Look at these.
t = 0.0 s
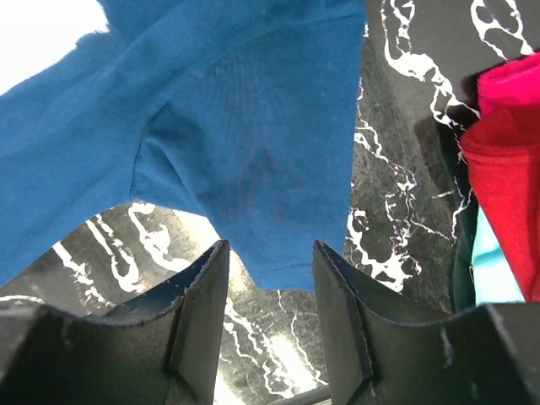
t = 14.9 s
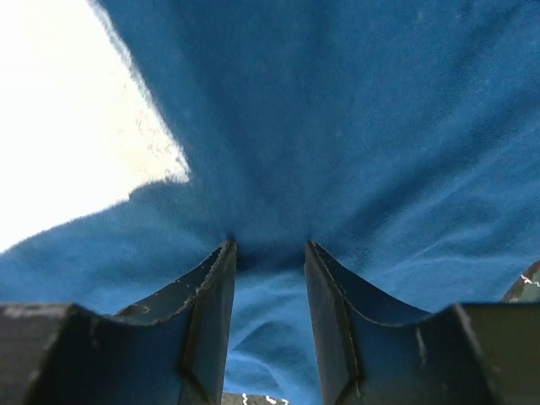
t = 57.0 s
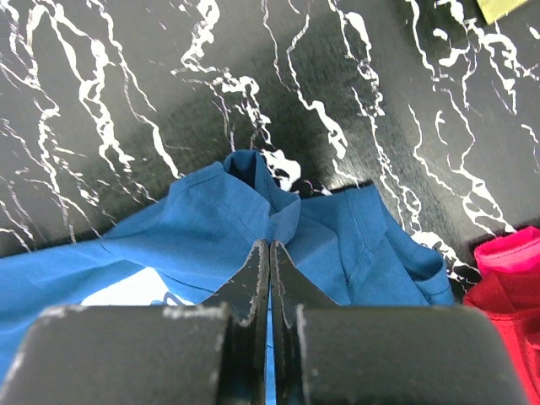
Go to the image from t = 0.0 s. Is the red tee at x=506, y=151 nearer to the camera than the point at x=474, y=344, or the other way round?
The point at x=474, y=344.
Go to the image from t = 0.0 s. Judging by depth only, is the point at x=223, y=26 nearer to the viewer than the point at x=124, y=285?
Yes.
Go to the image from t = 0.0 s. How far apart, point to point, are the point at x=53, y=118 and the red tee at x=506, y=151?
27.8 centimetres.
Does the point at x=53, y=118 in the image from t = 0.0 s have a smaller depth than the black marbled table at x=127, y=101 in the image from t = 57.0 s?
Yes.
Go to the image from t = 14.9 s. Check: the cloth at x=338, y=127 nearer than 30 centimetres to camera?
Yes.
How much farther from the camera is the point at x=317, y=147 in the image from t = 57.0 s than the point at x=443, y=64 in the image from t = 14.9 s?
17.1 centimetres.
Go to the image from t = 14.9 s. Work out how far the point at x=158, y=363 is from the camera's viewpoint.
5.4 centimetres.
